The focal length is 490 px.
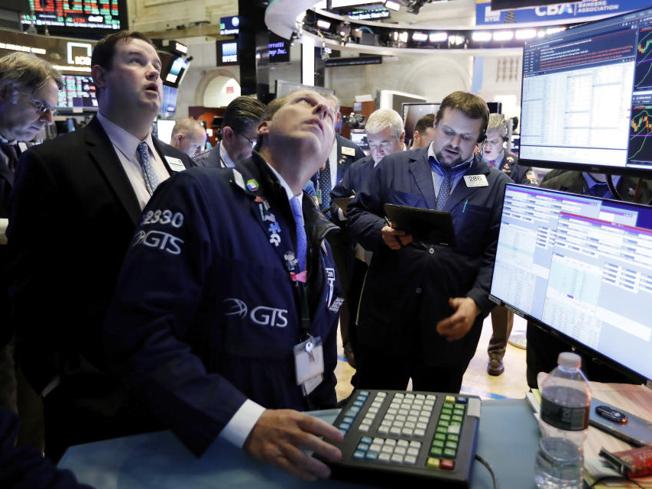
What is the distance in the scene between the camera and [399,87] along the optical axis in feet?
48.0

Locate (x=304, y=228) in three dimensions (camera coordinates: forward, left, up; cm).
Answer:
(132, 6, 4)

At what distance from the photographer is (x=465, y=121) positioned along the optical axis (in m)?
2.04

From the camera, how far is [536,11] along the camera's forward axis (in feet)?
29.3

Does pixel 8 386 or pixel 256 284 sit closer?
pixel 256 284

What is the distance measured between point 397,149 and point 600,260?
10.0ft

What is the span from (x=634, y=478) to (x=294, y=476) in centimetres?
60

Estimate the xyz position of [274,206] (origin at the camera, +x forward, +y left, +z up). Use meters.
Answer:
(1.23, 0.13, 0.09)

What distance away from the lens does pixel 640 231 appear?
99cm

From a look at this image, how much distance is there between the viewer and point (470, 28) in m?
10.1

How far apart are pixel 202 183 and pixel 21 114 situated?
150cm

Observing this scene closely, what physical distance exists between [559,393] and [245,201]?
806 millimetres

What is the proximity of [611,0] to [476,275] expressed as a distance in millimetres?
8237

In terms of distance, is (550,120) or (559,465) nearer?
(559,465)

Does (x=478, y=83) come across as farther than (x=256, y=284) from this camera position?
Yes

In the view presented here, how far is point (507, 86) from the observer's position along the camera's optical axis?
1249 cm

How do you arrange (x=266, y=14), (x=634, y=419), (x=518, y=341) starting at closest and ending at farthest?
(x=634, y=419), (x=518, y=341), (x=266, y=14)

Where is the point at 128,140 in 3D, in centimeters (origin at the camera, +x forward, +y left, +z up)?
(161, 65, 34)

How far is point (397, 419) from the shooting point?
1011 millimetres

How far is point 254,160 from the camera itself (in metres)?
1.29

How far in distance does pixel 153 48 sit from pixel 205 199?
927mm

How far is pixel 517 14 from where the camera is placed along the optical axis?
30.4 feet

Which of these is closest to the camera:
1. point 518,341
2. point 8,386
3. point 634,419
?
point 634,419
